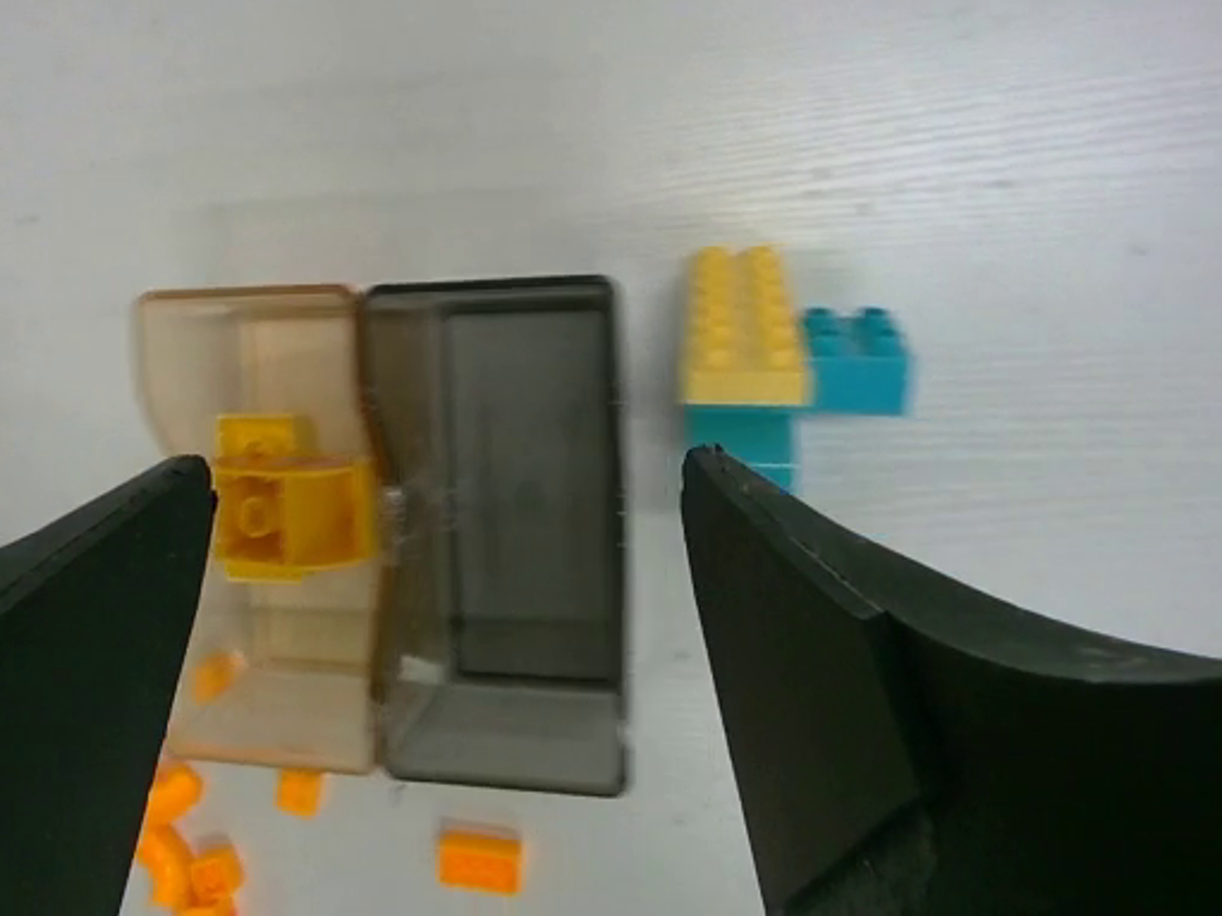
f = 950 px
To pick up the grey container at pixel 486,376, how wide is it across? Roughly is fine. Reply in plain English. Answer: Something like 8 centimetres.
From the image, estimate how long the grey container at pixel 486,376 really is. Roughly is fine. Reply in plain English. Answer: Roughly 19 centimetres.
Tell me the distance from the camera to the yellow lego at pixel 742,359. Roughly is fine. Reply in plain English. Answer: Roughly 25 centimetres from the viewpoint.
What's the distance to the grey container at pixel 486,376 from the camera position? Roughly is fine. Reply in plain English. Answer: Its depth is about 35 centimetres.
distance the yellow lego at pixel 742,359 and the grey container at pixel 486,376
Roughly is fine. Reply in plain English. Answer: Around 12 centimetres, point to point.
